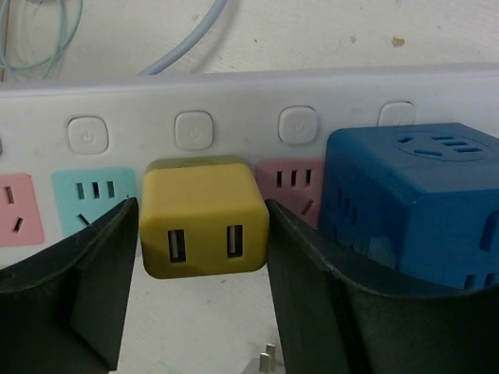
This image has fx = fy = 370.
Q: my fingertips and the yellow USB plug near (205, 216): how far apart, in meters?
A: 0.030 m
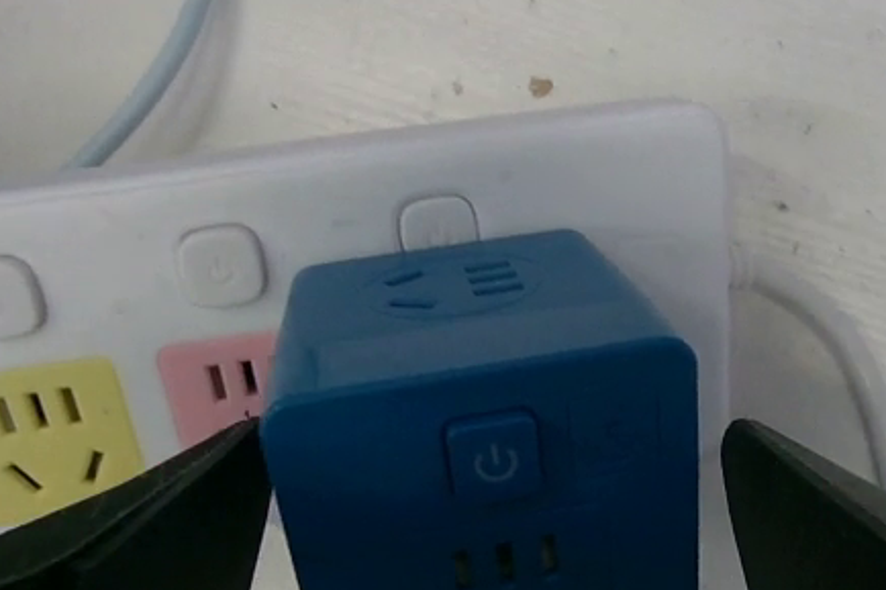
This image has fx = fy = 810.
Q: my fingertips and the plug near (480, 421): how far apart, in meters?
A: 0.045 m
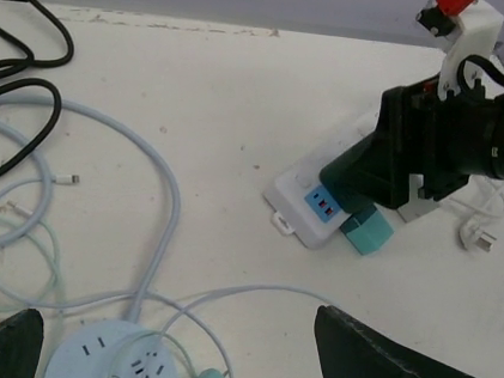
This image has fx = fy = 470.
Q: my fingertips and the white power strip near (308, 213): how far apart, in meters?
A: 0.346 m
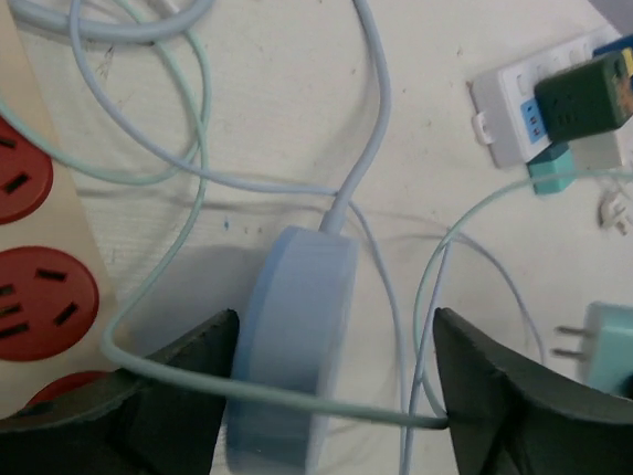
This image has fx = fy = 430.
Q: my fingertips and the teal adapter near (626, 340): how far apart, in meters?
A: 0.137 m
